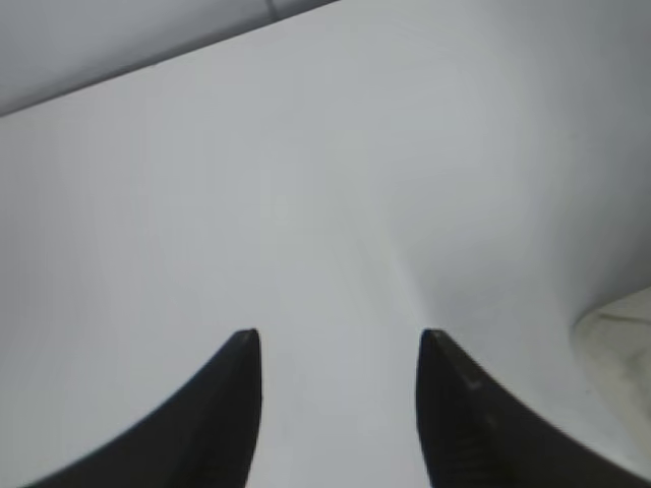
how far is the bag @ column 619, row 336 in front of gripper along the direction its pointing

23.0 cm

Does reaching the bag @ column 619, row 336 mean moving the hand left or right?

Right

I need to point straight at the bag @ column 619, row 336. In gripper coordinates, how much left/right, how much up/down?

Right: 21.9 cm, down: 13.9 cm

